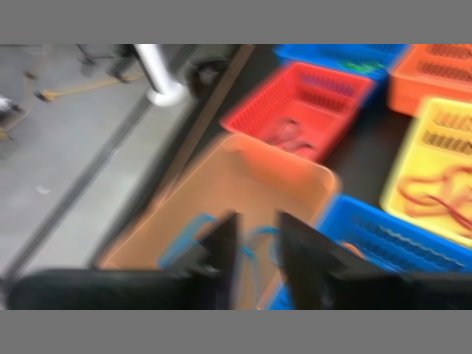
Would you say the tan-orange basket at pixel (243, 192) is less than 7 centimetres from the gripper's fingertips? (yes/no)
No.
